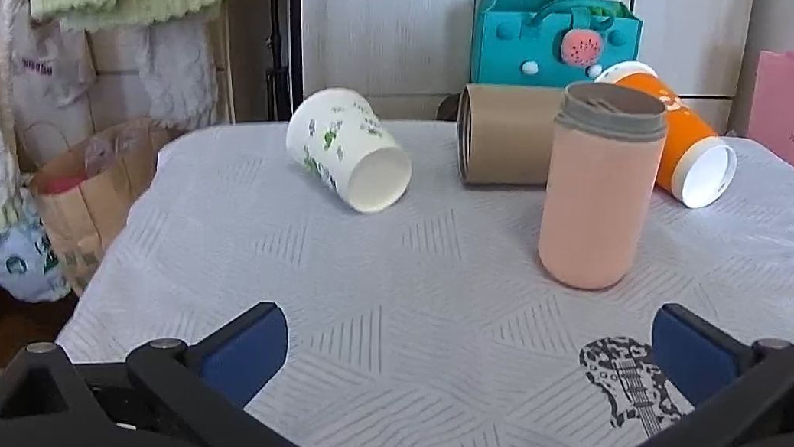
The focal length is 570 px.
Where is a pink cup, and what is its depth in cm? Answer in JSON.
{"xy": [607, 146], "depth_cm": 28.6}
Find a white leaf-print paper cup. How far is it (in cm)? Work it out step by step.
Pixel: (335, 135)
Endpoints: (301, 106), (404, 191)
Size in pixels = √((404 − 301)² + (191 − 106)²) = 134 px
Actual size ≈ 9.9 cm
Depth = focal length × actual size ÷ size in pixels = 570 × 9.9 ÷ 134 = 42.1 cm
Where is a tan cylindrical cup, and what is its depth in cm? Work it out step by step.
Pixel: (505, 125)
Endpoints: (507, 184), (511, 86)
Size in pixels = √((511 − 507)² + (184 − 86)²) = 98 px
Actual size ≈ 7.4 cm
Depth = focal length × actual size ÷ size in pixels = 570 × 7.4 ÷ 98 = 43.0 cm
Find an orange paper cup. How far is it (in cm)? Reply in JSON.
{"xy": [696, 163], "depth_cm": 41.4}
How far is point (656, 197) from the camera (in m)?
0.446
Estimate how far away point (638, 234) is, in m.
0.325
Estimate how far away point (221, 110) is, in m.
1.181
